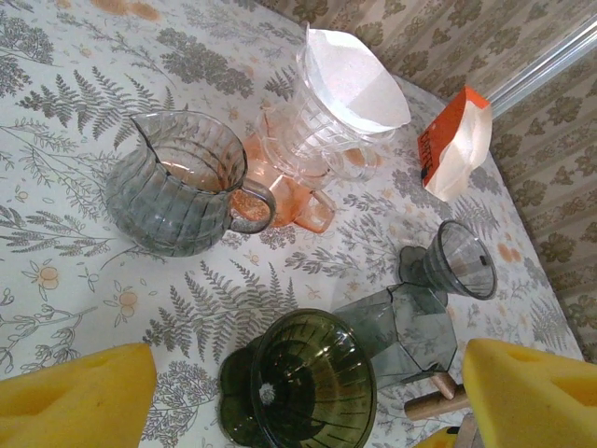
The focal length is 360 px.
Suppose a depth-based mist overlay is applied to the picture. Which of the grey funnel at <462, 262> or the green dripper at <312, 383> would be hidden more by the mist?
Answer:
the grey funnel
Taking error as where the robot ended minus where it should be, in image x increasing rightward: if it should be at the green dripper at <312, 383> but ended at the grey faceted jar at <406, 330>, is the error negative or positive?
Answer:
positive
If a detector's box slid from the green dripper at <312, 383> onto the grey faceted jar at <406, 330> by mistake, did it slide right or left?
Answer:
right
